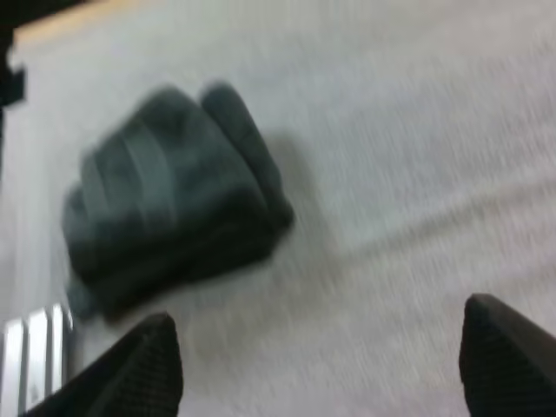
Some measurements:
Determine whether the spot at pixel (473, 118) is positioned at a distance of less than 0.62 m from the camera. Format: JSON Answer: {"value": true}
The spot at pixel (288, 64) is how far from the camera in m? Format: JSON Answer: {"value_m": 0.510}
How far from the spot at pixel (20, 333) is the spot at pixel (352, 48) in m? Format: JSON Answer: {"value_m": 0.371}
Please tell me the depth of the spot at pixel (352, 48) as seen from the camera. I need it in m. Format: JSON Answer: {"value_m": 0.503}
